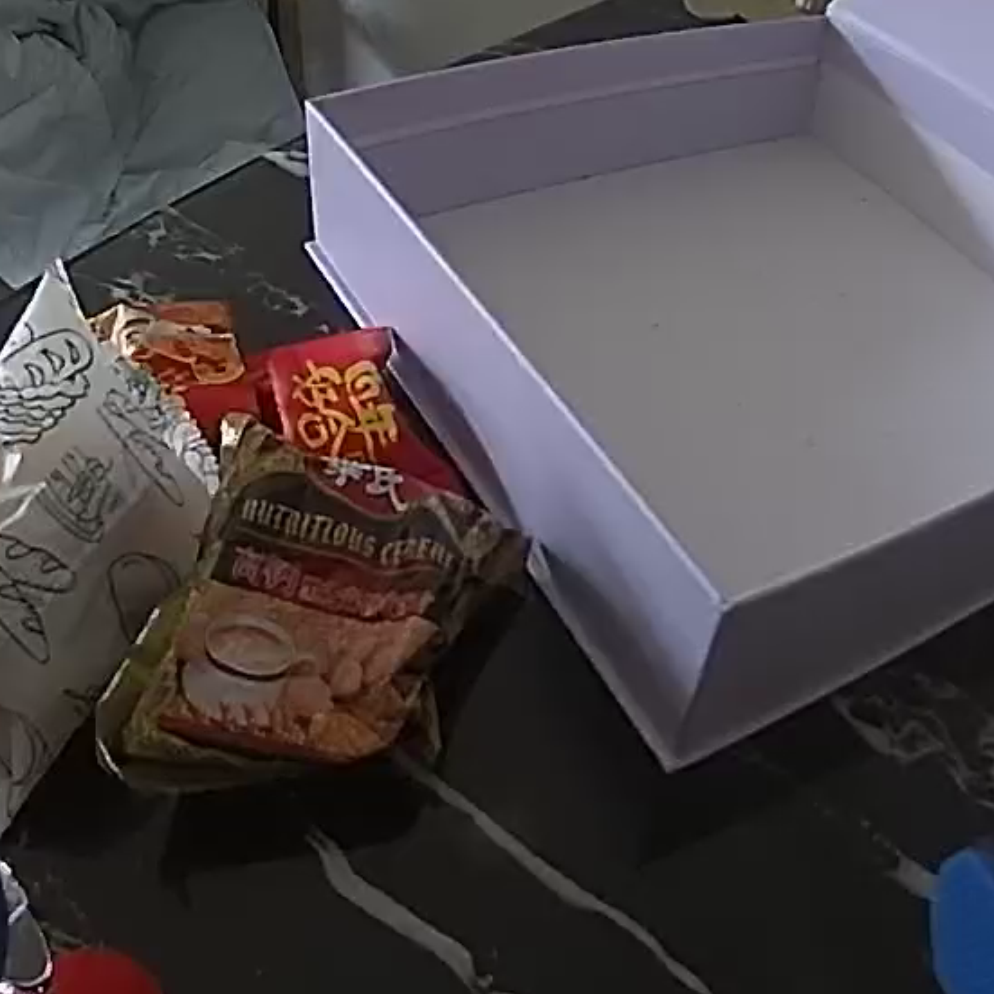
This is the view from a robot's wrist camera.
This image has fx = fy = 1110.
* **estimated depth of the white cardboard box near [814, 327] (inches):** 13.6
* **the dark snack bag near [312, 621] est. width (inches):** 2.2
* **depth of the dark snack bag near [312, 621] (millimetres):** 233
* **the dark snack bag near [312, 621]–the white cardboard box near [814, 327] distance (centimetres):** 20.3
